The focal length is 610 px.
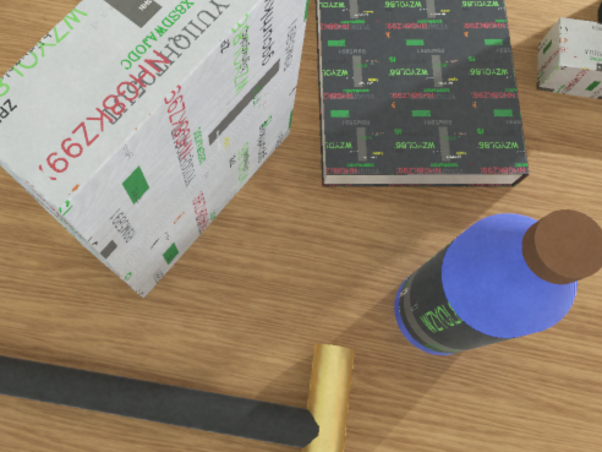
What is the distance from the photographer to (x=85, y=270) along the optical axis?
0.437 metres

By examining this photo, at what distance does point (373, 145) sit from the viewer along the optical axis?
1.492 feet

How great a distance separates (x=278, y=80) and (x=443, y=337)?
0.184m

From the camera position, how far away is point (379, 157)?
45.2cm

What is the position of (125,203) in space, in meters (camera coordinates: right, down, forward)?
(-0.085, -0.011, 0.289)

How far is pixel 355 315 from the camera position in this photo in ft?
1.459

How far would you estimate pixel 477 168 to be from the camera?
1.495 ft

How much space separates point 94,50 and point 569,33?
370 millimetres

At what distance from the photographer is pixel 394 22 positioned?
0.485 m

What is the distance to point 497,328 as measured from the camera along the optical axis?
0.316m

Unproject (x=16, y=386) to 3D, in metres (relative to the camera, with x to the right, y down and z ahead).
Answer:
(-0.187, 0.106, 0.387)

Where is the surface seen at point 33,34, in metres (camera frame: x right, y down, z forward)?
(-0.222, -0.159, 0.488)

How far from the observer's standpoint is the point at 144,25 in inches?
10.33

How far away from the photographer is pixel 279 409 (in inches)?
15.79

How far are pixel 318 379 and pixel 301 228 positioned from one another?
11.2 centimetres
